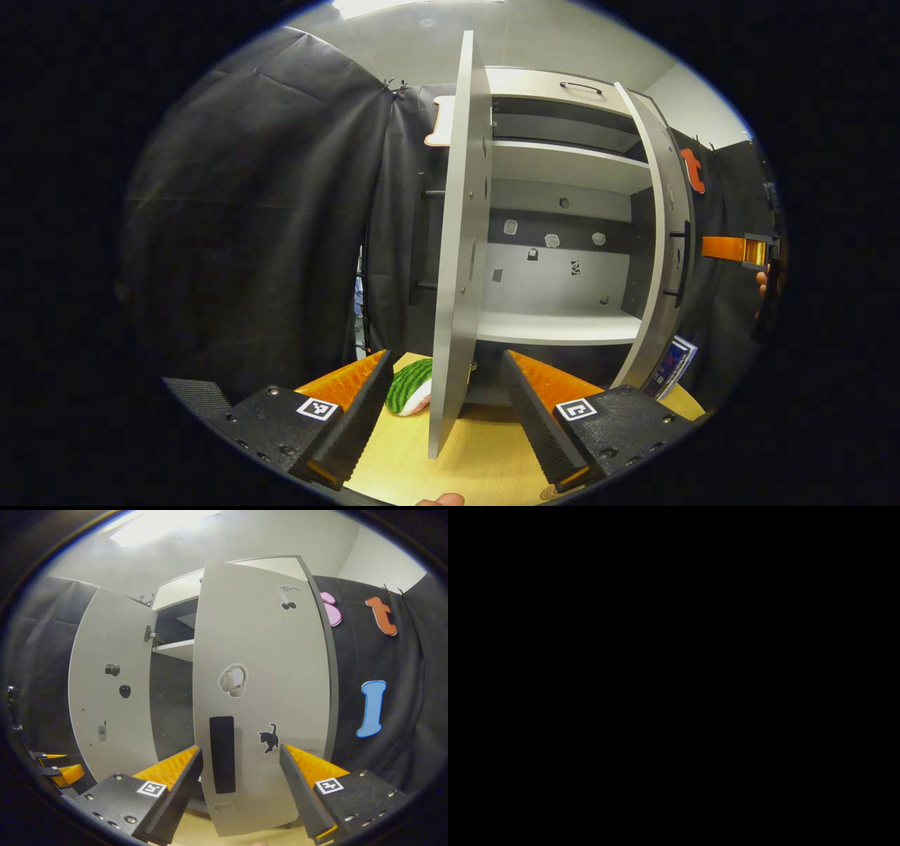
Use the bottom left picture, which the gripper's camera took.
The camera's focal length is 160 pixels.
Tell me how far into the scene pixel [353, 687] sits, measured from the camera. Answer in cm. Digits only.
51.7
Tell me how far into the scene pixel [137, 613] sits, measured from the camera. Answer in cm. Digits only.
39.4
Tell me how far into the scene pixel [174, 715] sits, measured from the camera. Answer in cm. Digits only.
57.0
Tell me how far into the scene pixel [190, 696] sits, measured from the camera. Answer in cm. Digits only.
68.0
